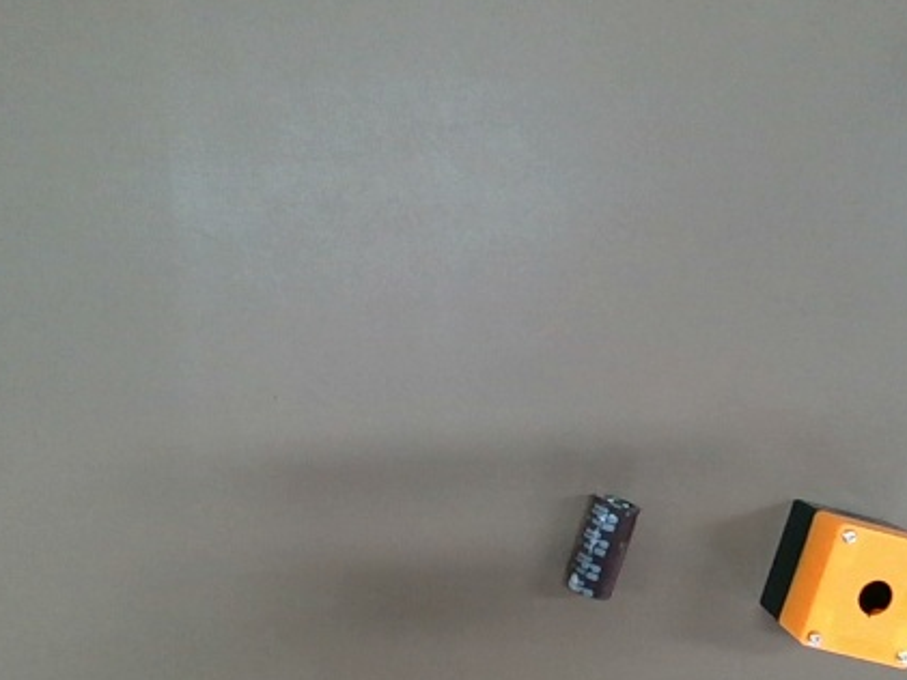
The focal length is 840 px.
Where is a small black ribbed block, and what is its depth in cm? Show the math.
Location: (606, 545)
Edges: (584, 596), (616, 498)
Size in the image = √((616 - 584)² + (596 - 498)²) = 103 px
Real size ≈ 6.5 cm
Depth = focal length × real size / size in the image = 840 × 6.5 / 103 = 53.0 cm
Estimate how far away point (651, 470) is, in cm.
53.2
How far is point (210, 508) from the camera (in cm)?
52.4
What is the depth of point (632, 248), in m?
0.51
